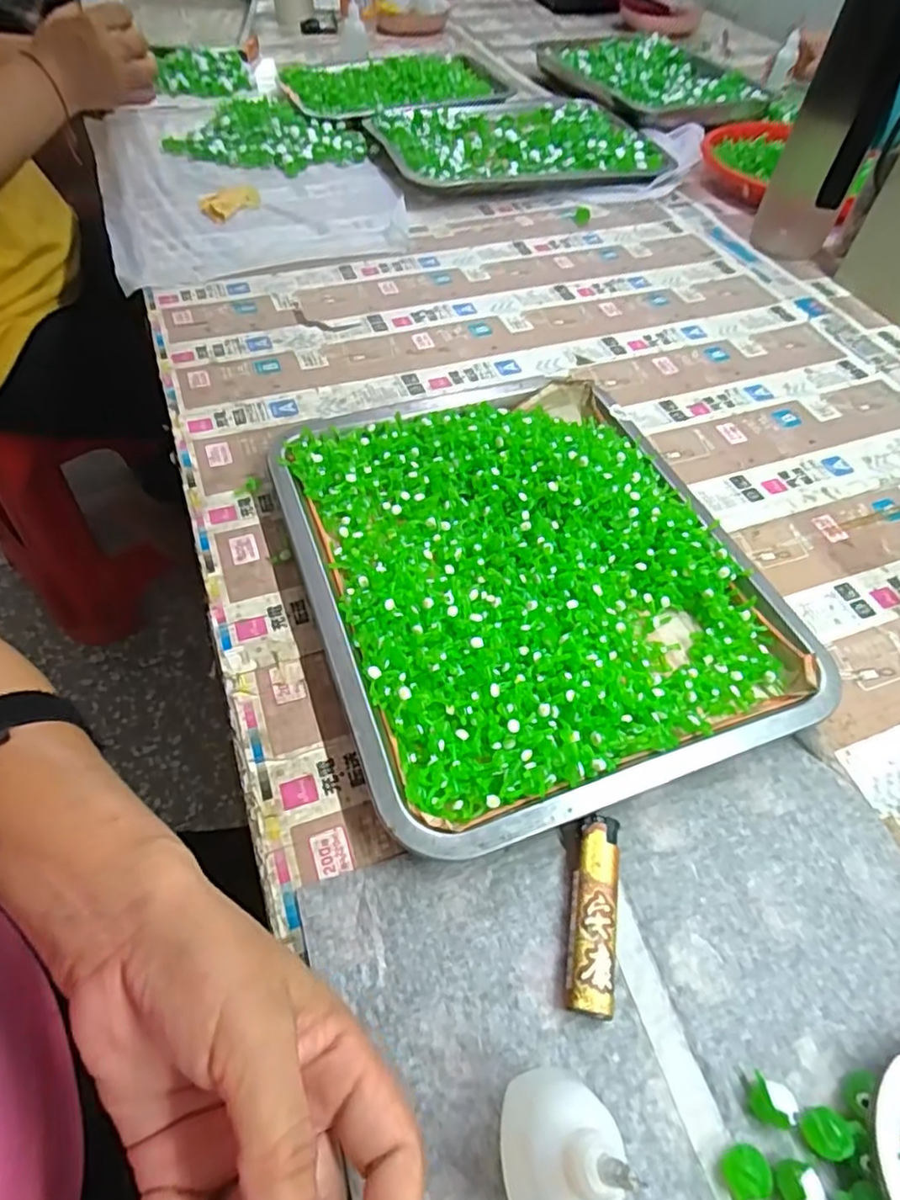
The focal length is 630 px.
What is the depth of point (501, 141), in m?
0.80
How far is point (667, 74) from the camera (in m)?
0.94
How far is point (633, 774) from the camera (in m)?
0.37
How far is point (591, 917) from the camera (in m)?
0.27
